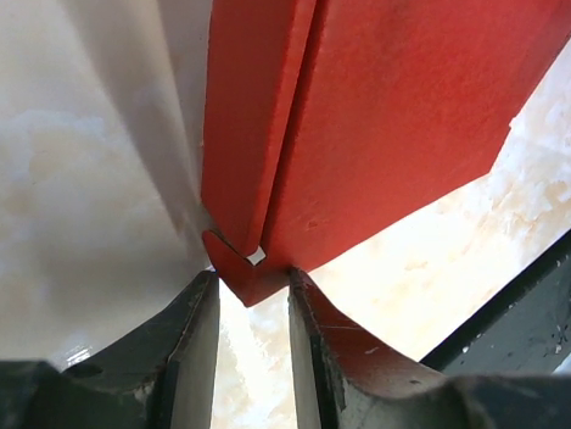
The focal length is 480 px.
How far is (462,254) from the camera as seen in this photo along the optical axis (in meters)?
0.248

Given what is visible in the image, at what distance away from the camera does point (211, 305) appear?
121mm

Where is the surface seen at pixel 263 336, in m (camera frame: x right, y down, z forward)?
(-0.008, 0.045, 0.175)

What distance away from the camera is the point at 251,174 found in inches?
4.35

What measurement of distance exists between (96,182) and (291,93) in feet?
0.182

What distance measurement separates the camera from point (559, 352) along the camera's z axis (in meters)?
0.374

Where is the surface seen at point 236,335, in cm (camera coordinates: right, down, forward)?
(-1.7, 4.3, 16.6)

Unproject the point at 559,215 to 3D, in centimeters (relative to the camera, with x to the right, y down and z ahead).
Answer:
(17.1, 0.0, 30.9)

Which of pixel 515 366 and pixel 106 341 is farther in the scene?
pixel 515 366

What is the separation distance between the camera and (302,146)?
0.347 feet

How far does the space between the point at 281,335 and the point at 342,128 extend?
9.8 cm

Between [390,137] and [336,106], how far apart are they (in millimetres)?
31

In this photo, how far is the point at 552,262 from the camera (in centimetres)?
33.0

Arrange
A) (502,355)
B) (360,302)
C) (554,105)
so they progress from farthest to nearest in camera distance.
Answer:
1. (502,355)
2. (554,105)
3. (360,302)

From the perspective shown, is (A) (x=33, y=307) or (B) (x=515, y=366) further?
(B) (x=515, y=366)

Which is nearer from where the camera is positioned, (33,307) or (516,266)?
(33,307)

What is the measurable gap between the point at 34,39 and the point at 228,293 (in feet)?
0.308

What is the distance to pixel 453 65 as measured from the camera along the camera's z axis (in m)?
0.126

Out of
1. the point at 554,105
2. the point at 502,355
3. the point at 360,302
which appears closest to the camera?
the point at 360,302

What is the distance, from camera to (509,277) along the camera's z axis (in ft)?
0.968

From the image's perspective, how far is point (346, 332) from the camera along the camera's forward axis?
95 millimetres

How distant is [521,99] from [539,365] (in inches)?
10.31
